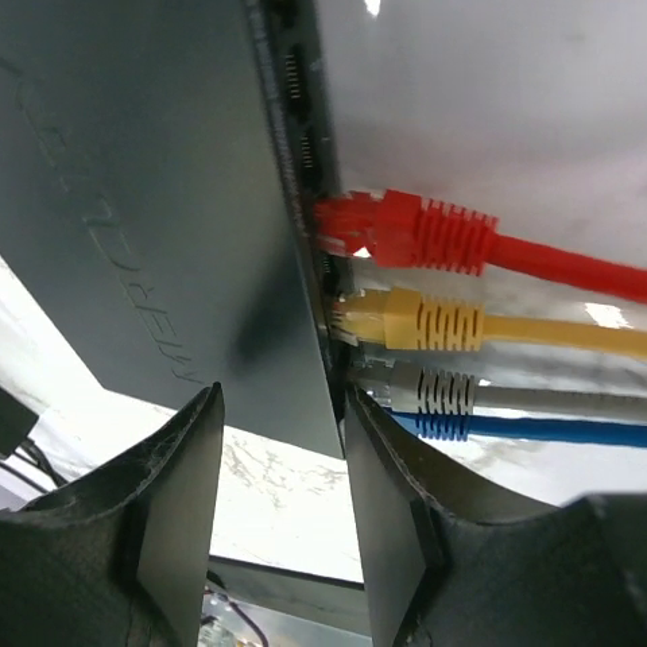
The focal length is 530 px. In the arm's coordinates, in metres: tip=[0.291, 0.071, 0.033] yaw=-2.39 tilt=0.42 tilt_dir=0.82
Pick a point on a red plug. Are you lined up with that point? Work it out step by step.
Red plug: at (419, 229)
Where the gripper would land: (281, 398)
Offset right in the image ≈ 0.025 m
Offset up in the image ≈ 0.062 m
Image right, in the arm's axes = (cos(yaw), sin(yaw)) = (cos(-2.39), sin(-2.39)) = (-0.731, -0.683)
Image up, in the arm's axes = (-sin(yaw), cos(yaw)) = (0.683, -0.731)
Move = offset right · image right + offset up · image up = 0.025 · (-0.731, -0.683) + 0.062 · (0.683, -0.731) = (0.024, -0.062) m
Target = tip + move = (0.291, 0.071) + (0.024, -0.062) = (0.315, 0.009) m
Length of the move = √(0.024² + (-0.062)²) = 0.066 m
Lined up (within 0.02 m)? 0.066 ≥ 0.02, so no
